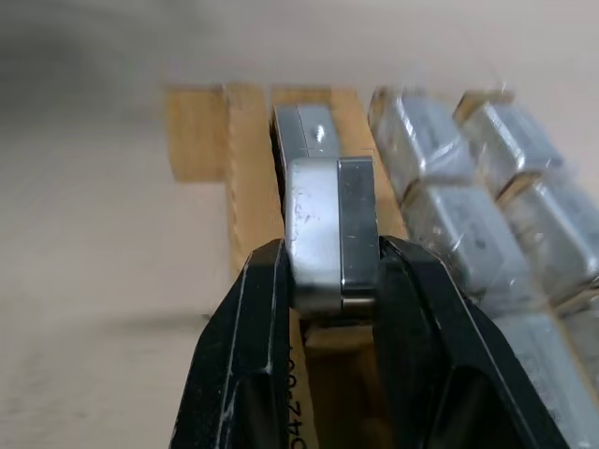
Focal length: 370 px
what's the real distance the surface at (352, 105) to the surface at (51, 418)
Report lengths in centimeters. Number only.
15.4
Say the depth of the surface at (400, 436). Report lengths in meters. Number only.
0.070
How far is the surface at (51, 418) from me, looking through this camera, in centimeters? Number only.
11.2
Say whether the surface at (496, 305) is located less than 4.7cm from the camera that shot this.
No
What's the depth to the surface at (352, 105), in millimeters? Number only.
155
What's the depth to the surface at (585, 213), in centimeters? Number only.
13.2
